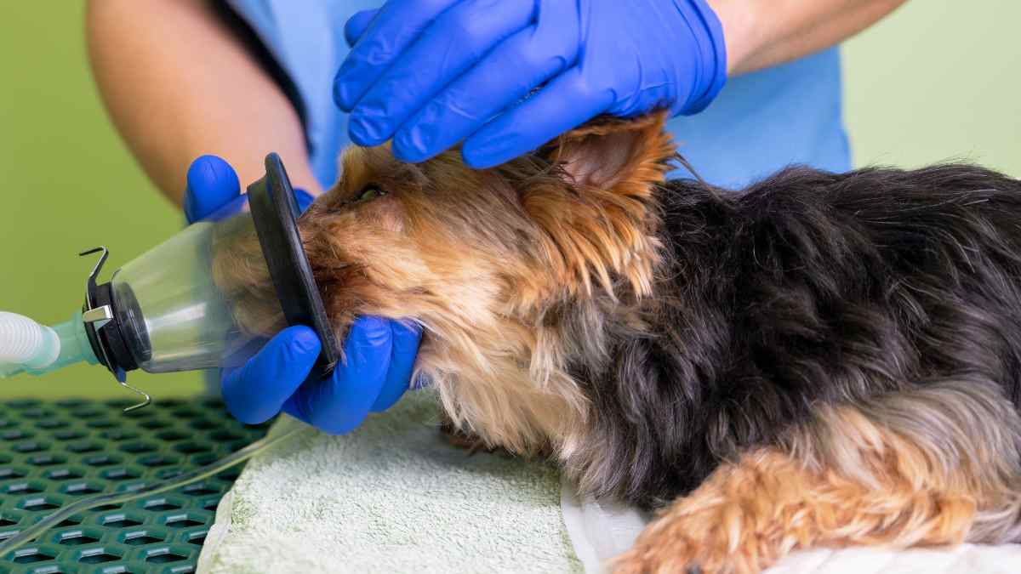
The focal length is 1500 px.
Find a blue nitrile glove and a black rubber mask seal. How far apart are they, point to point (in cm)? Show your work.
Blue nitrile glove: at (300, 345), depth: about 62.0 cm
Black rubber mask seal: at (289, 259), depth: about 58.3 cm
Gap across the image: about 3.5 cm
Depth gap = 62.0 - 58.3 = 3.7 cm
Straight-line distance = sqrt(gap across the image^2 + depth gap^2) = sqrt(3.5^2 + 3.7^2) = 5.1 cm
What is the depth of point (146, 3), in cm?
88.0
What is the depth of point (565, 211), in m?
0.625
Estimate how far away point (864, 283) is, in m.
0.616
